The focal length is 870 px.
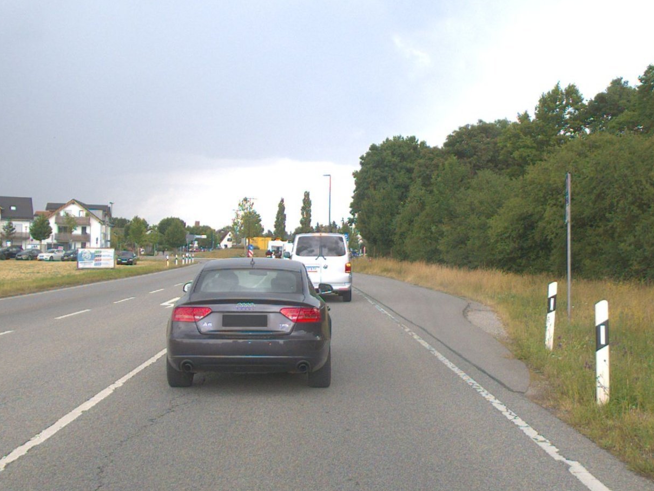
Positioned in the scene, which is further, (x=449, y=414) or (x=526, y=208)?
(x=526, y=208)

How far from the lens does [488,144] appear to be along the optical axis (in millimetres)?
77425

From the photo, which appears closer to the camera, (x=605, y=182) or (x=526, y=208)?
(x=605, y=182)

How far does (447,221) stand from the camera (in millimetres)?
57691

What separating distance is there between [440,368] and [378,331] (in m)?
4.97

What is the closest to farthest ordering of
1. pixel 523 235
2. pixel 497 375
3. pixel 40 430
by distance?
pixel 40 430, pixel 497 375, pixel 523 235

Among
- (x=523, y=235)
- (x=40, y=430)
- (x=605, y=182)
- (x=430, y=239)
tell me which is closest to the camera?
(x=40, y=430)

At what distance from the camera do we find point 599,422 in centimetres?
780

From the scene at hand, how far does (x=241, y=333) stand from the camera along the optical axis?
883 cm

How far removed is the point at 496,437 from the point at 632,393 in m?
2.15

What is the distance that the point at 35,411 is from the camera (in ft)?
27.2

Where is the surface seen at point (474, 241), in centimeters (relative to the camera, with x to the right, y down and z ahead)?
(843, -23, 4988)

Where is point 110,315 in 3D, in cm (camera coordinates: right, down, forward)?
(-501, 155, 2030)

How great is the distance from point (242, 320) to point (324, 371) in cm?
118

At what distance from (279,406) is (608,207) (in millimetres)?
30699

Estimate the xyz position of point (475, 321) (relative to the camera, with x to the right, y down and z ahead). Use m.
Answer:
(3.37, 1.65, 19.83)

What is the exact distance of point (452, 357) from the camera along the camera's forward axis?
12.6 m

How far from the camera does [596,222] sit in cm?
3725

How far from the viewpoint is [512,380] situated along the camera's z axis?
34.0 ft

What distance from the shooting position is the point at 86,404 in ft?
28.2

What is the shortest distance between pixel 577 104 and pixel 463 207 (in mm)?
11756

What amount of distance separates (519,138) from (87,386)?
56.7 meters

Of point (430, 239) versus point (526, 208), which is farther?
point (430, 239)
